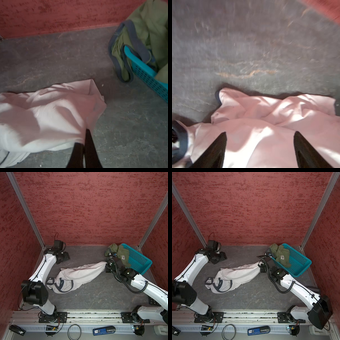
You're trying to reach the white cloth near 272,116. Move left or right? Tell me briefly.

The answer is right.

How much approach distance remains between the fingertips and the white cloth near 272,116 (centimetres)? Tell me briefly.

14 cm forward.

